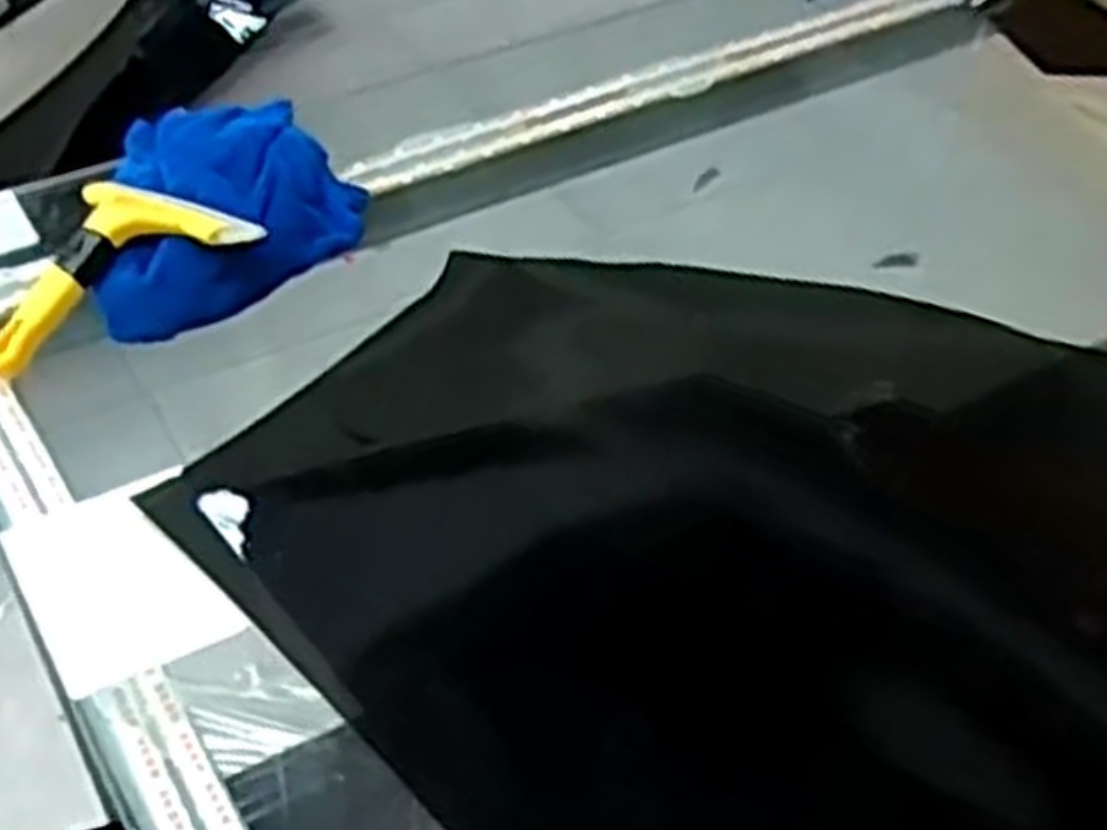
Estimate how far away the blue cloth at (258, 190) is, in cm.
82.2
